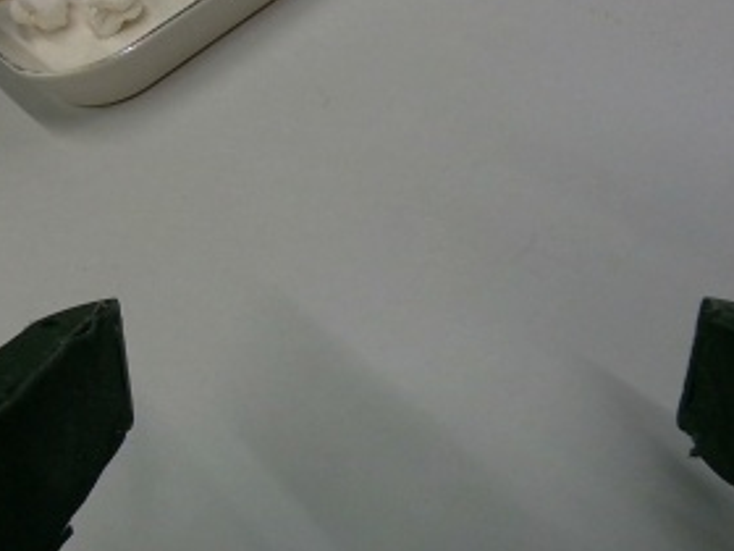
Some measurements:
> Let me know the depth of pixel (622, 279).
4.9 inches.
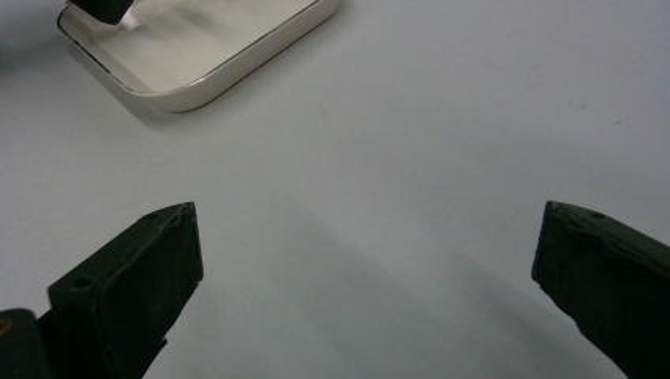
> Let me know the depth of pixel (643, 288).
2.4 inches.
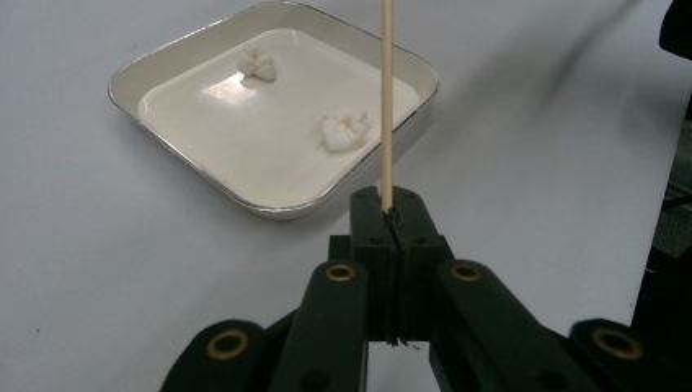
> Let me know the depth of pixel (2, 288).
5.6 inches.
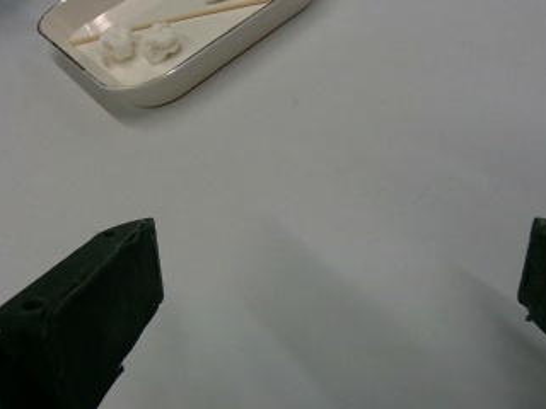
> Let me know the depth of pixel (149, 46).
8.6 inches.
